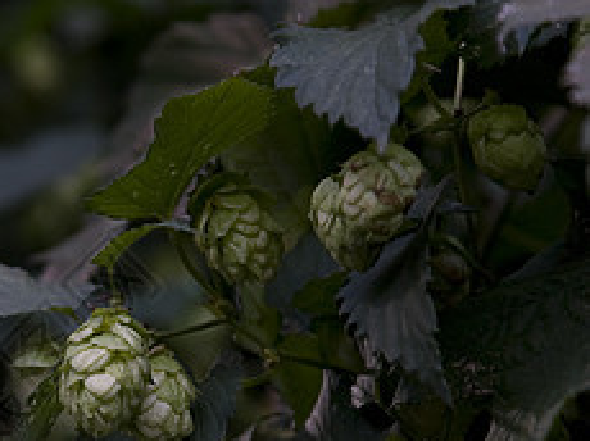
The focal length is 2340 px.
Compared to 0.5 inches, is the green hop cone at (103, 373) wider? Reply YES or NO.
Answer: YES
